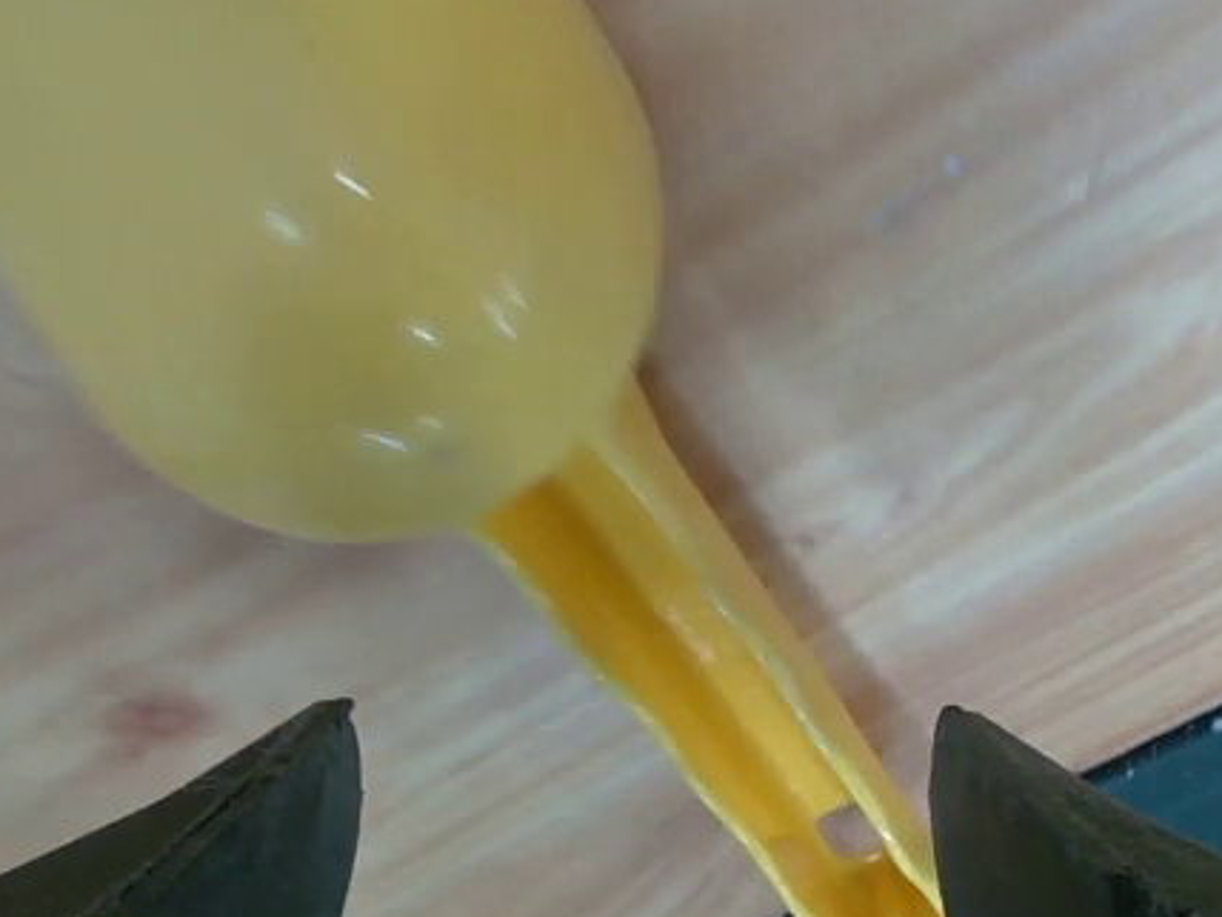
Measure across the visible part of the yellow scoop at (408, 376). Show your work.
Physical size ≈ 5.0 cm
Endpoints: (219, 507), (657, 206)
Apparent size = √((657 - 219)² + (507 - 206)²) = 531 px
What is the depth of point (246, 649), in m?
0.179
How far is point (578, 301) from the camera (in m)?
0.110
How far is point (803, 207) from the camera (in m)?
0.142
